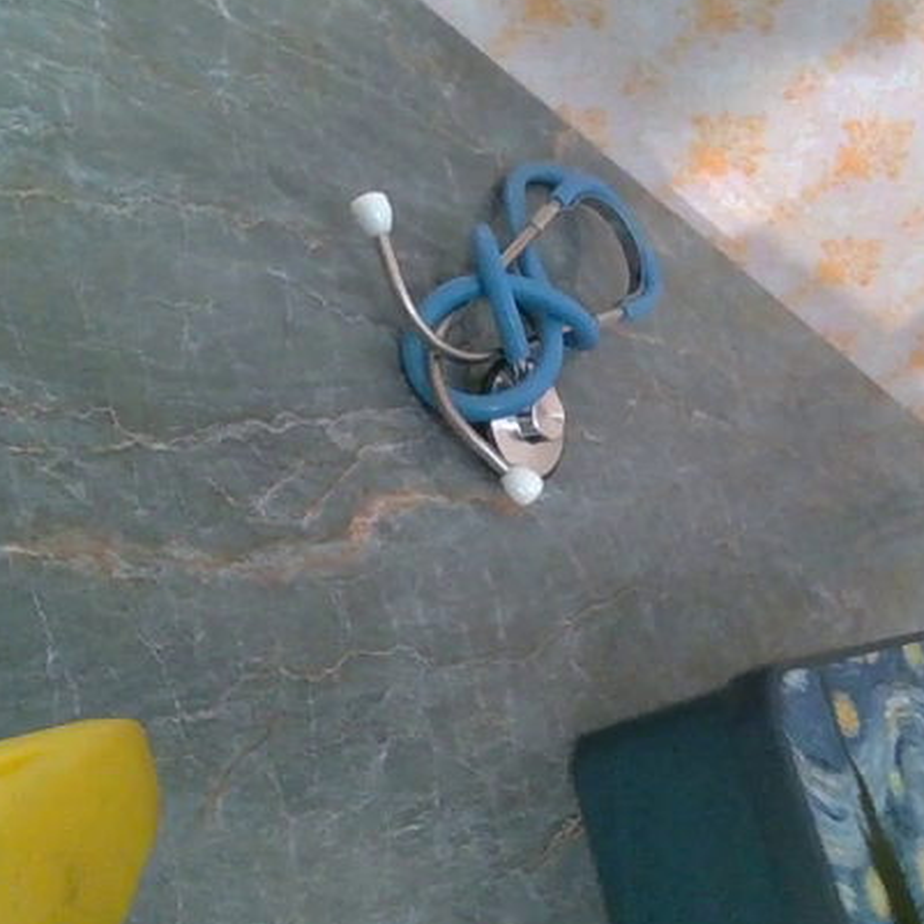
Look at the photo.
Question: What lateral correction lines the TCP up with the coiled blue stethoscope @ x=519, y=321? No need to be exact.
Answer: 1 inch to the left

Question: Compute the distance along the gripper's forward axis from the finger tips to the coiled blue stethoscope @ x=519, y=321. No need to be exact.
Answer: 9 inches

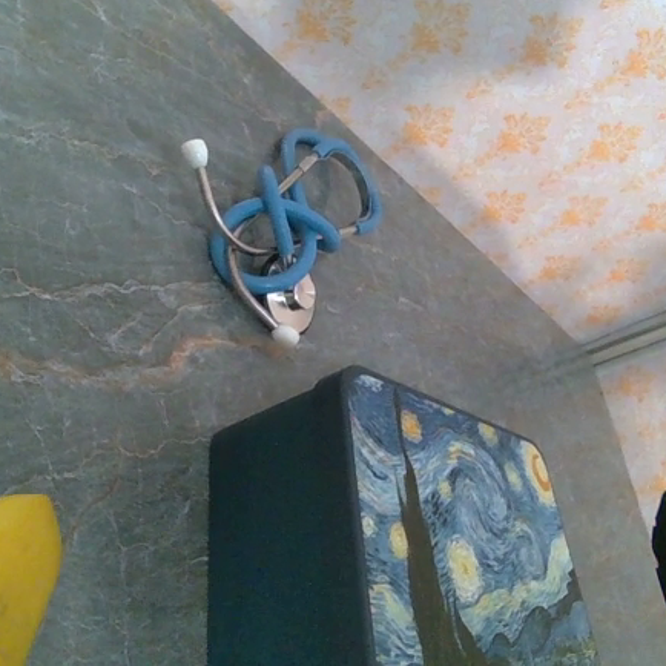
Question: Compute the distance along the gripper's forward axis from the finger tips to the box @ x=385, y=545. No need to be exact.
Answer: 3 inches

